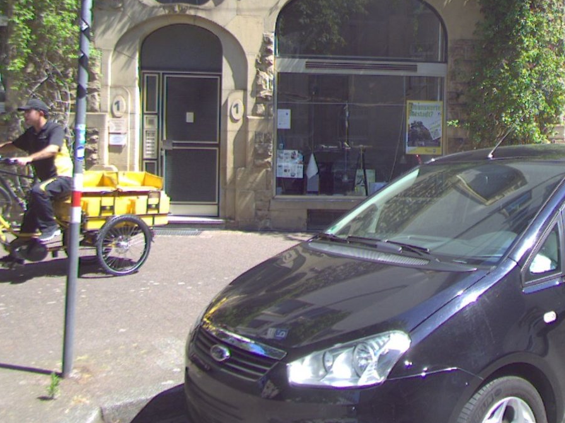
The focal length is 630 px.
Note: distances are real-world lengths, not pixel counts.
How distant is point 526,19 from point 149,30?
5.85m

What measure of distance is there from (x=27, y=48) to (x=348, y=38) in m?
7.75

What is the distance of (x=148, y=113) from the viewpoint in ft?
33.4

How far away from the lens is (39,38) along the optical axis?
9800mm

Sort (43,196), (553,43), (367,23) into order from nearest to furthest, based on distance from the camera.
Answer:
(43,196), (553,43), (367,23)

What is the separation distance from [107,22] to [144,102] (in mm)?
1286

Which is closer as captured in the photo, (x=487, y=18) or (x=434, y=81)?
(x=487, y=18)

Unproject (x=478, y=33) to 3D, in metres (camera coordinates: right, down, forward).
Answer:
(3.13, -2.72, 9.51)

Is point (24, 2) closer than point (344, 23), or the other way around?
point (24, 2)

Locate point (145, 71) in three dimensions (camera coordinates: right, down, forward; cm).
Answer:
(-212, -212, 1004)

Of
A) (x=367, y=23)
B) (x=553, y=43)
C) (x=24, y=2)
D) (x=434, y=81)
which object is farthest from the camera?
(x=367, y=23)

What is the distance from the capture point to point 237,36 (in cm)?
976

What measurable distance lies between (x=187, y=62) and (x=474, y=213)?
658 centimetres

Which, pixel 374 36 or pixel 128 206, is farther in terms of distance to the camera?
pixel 374 36

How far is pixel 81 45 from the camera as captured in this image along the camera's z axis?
31.3 feet

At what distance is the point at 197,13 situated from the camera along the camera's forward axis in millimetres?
9779

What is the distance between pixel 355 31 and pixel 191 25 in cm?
558

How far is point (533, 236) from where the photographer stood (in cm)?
506

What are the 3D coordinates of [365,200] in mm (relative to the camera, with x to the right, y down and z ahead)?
(544, -68, 4016)

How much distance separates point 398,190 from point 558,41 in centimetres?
699

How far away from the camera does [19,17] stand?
9.77 metres

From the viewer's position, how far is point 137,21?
32.2 ft

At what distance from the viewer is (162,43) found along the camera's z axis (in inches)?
398
